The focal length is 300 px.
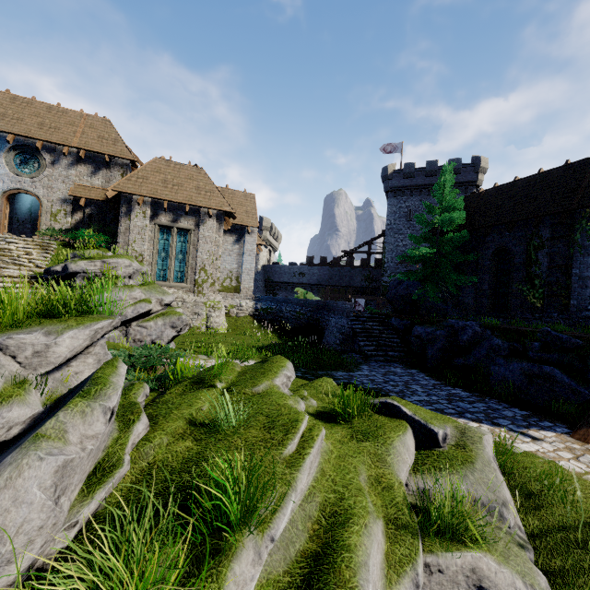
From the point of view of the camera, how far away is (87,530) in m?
3.06

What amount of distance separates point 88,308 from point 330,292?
123 feet

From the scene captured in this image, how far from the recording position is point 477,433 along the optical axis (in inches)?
213

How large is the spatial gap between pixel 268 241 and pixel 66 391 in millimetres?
42406

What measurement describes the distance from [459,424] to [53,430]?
253 inches

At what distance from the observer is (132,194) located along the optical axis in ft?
56.6

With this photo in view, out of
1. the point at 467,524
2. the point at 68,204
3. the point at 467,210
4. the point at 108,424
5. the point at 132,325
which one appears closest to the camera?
the point at 108,424

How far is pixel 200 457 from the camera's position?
3781 millimetres

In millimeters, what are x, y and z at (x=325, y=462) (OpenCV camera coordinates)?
(444, 2406, 4242)

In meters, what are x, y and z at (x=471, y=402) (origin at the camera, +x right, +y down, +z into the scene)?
(5.04, 3.07, 8.42)

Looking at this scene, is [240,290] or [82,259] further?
[240,290]

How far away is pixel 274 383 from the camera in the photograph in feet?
19.4

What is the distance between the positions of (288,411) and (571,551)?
170 inches

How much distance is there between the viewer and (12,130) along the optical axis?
17.2 metres

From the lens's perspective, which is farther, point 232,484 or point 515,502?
point 515,502

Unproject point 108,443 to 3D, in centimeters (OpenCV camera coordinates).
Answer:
(-236, 189, 374)

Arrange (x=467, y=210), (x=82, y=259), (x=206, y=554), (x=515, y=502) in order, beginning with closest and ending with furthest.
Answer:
(x=206, y=554) → (x=515, y=502) → (x=82, y=259) → (x=467, y=210)

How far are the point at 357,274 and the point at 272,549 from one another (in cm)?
3968

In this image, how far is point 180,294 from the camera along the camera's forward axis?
60.0ft

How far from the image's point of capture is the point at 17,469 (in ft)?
8.24

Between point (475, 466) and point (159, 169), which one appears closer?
point (475, 466)

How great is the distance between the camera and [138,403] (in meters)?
4.74

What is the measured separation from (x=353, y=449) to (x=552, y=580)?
288 centimetres
